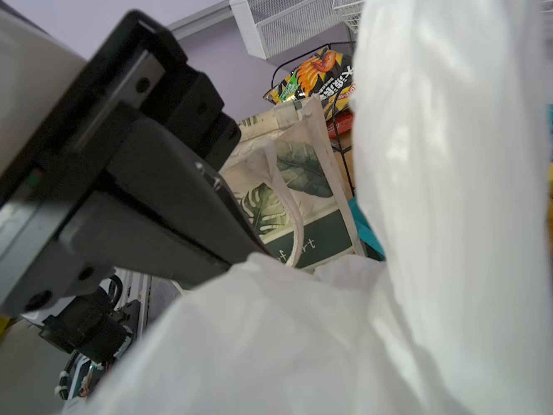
From the viewpoint of this shot, is the spot at [18, 354] under 30 centimeters away? Answer: no
How far is the spot at [210, 47] to the spot at [93, 374]? Answer: They're about 65.0 centimeters apart.
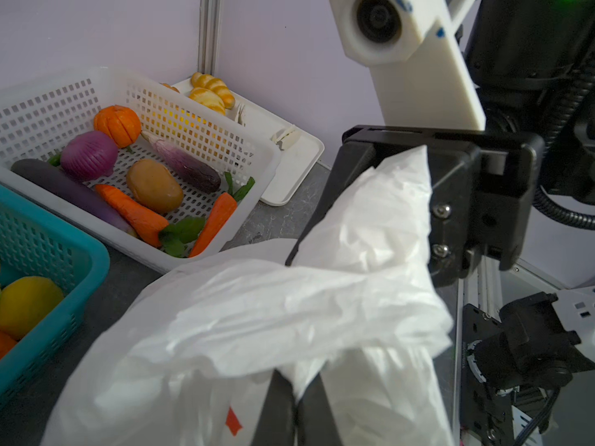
From the viewpoint of this shot, is the spot at [181, 181] under 40 centimeters away? Answer: no
How far is the spot at [309, 354] to the spot at [291, 211]? Answer: They're about 45.9 centimeters apart.
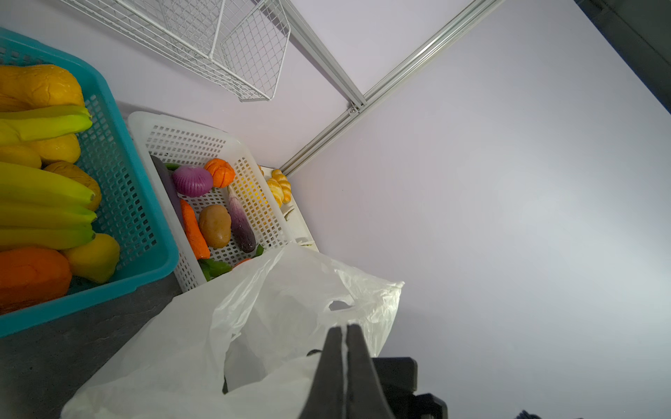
From the viewpoint of this shot, is the spot at [352, 361] under 4 centimeters away? Answer: no
How far is the spot at [199, 195] to the spot at [496, 23]? Answer: They're about 87.5 centimeters apart.
